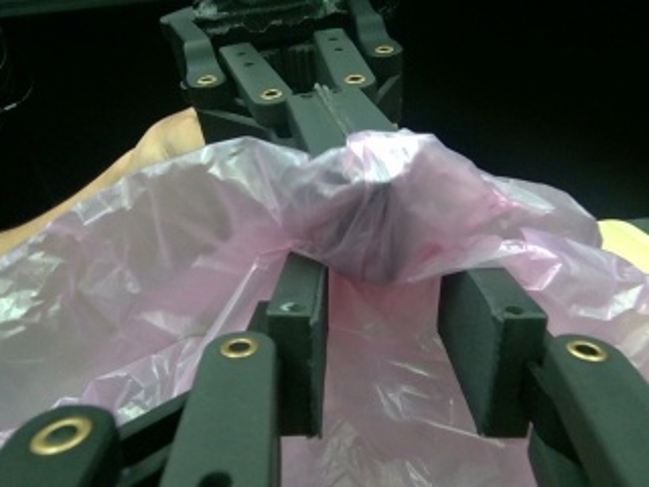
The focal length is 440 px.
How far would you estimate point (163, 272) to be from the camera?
13.5cm

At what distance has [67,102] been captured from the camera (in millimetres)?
1040

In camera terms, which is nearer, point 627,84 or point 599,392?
point 599,392

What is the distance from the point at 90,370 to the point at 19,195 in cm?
120.6

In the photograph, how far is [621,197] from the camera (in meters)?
1.299

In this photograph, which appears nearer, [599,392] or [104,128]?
[599,392]

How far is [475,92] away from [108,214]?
43.79 inches

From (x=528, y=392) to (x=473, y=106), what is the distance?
3.748ft

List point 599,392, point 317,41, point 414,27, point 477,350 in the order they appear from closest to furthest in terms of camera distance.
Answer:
point 599,392, point 477,350, point 317,41, point 414,27

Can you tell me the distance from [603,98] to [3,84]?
4.767ft

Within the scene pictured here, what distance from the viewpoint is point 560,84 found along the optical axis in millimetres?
1091

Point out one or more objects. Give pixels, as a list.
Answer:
- bag [390,214]

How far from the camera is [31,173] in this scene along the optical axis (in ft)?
3.641

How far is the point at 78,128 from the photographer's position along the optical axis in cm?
107.3

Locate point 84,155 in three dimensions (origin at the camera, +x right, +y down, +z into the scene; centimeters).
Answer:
(-59.1, -21.8, 110.6)

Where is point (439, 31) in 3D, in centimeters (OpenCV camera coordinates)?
(26.4, -48.8, 100.0)

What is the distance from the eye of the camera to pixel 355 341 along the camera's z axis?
12.3 centimetres

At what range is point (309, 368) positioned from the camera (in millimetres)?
81
